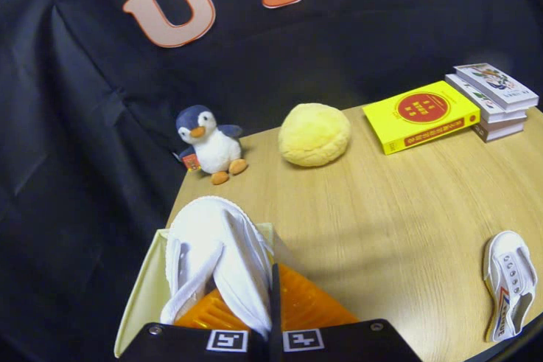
I'd like to know the width of the fuzzy yellow ball.
Options: 300 millimeters | 157 millimeters | 575 millimeters | 82 millimeters
Answer: 157 millimeters
Depth of the plush penguin from the viewer?
Options: 575 millimeters | 1069 millimeters | 167 millimeters | 310 millimeters
Answer: 575 millimeters
I need to know which of the white shoe and the yellow book is farther from the camera.
Options: the white shoe | the yellow book
Answer: the yellow book
